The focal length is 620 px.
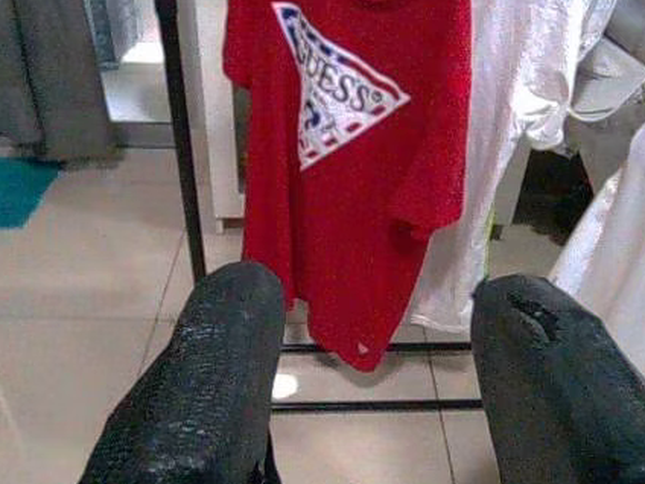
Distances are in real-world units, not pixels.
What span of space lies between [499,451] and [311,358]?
1092 millimetres

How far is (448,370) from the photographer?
1140 mm

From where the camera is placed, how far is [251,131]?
0.892 metres

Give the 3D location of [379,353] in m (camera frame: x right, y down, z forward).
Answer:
(0.089, 0.175, 0.964)

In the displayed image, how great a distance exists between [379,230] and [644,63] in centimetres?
42.1

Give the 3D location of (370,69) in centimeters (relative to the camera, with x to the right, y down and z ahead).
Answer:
(5.6, -20.1, 72.5)

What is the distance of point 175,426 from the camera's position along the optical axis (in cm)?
6.1

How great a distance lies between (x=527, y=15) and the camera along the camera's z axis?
65.9cm

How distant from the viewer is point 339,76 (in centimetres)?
75.2

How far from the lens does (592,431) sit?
0.063 m

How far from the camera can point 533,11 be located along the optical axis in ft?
2.145

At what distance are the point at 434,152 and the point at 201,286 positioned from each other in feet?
2.069

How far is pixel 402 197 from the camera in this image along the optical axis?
0.745 meters

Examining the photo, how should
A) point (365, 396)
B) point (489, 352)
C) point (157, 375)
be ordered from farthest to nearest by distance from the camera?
point (365, 396)
point (489, 352)
point (157, 375)

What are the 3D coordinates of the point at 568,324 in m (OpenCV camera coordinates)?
(0.030, 0.010, 0.076)

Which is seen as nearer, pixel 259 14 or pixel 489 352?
pixel 489 352

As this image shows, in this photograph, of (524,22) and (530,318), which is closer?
(530,318)

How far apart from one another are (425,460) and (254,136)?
1.888 feet

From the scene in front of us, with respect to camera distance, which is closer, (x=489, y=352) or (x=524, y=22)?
(x=489, y=352)

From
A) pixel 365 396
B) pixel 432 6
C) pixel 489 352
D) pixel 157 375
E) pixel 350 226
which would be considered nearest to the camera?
pixel 157 375

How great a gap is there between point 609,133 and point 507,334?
869 millimetres

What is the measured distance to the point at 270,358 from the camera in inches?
3.16

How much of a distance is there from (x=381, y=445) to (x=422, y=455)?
0.068 meters
